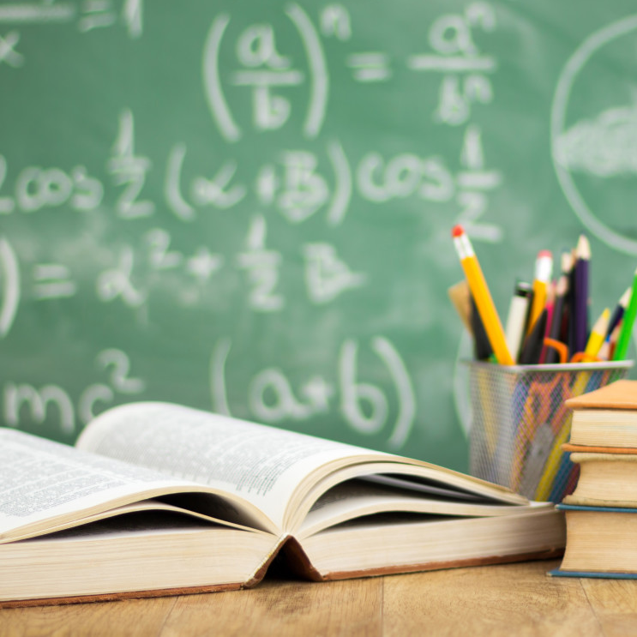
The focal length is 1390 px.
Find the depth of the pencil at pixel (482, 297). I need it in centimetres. approx. 86.4 centimetres
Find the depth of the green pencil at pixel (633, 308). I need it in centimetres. approx. 89.1 centimetres
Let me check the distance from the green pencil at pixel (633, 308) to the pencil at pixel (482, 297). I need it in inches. approx. 4.0 inches
